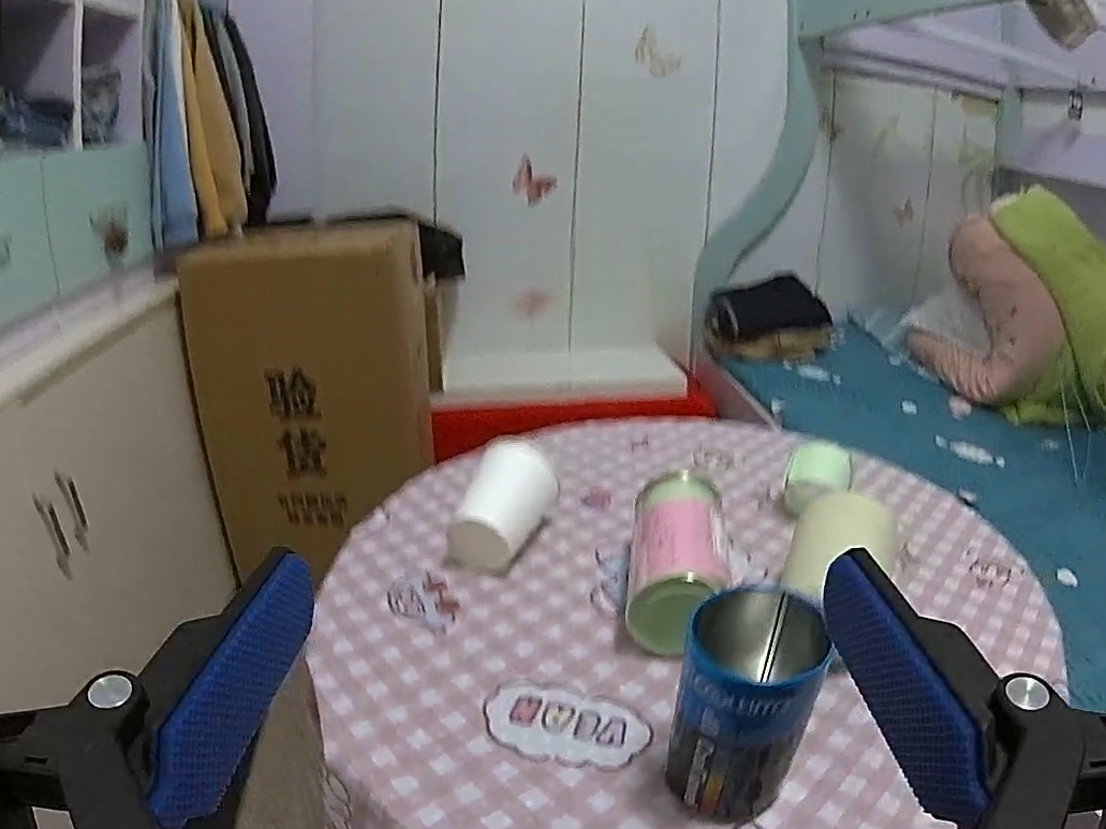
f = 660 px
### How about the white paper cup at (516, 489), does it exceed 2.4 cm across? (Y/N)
Y

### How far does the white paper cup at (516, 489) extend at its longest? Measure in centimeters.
10.6 cm

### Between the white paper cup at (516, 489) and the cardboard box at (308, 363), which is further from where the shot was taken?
the cardboard box

